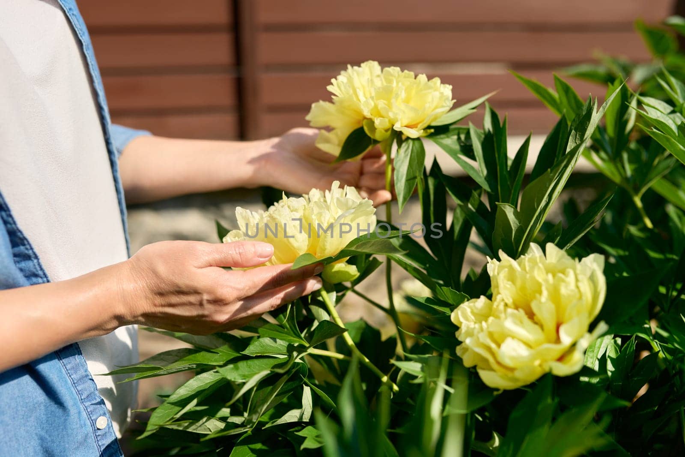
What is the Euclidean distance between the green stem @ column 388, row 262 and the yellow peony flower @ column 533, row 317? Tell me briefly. About 8.0 inches apart.
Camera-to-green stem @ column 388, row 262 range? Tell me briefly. Approximately 33.2 inches.
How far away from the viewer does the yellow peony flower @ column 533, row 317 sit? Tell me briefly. Somewhere near 26.6 inches.
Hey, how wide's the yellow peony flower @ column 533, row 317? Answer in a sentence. My estimate is 5.2 inches.
